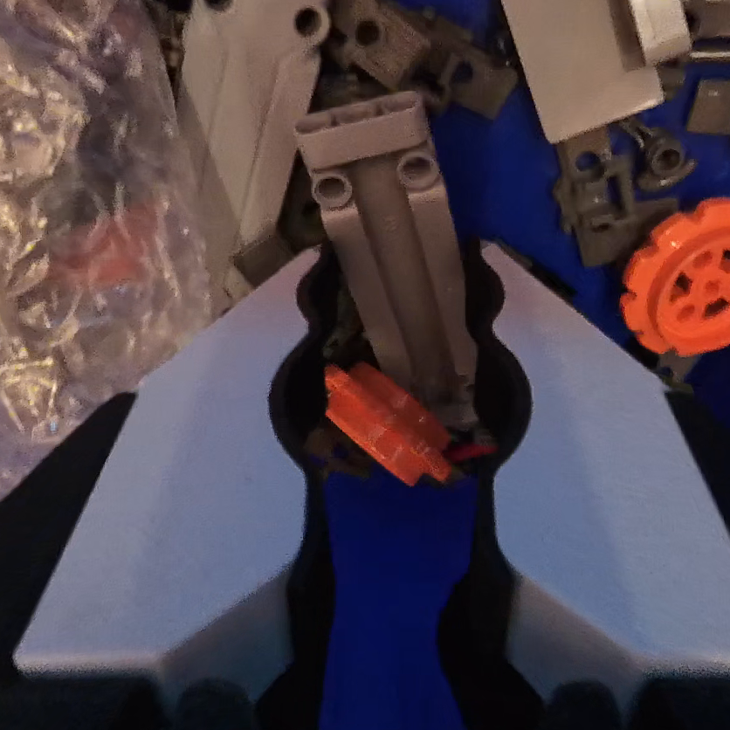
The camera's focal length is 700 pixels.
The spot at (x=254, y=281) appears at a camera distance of 15.4 cm.
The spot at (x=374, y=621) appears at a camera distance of 17.9 cm.
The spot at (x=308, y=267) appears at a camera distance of 12.1 cm.
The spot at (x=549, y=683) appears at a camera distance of 7.2 cm.
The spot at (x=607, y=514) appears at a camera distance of 7.6 cm.
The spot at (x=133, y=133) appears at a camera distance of 11.5 cm.
